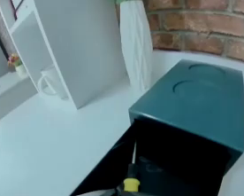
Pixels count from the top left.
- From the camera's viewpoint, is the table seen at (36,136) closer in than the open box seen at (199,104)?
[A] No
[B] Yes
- A
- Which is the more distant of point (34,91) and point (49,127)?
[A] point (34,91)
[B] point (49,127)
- A
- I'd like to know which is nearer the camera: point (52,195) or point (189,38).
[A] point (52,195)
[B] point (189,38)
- A
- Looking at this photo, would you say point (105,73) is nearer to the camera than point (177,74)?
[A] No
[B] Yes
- A
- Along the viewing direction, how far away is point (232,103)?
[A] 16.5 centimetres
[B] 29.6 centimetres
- A
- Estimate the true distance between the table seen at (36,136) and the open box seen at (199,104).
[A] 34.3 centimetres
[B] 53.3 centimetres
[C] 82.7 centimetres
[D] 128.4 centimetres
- A
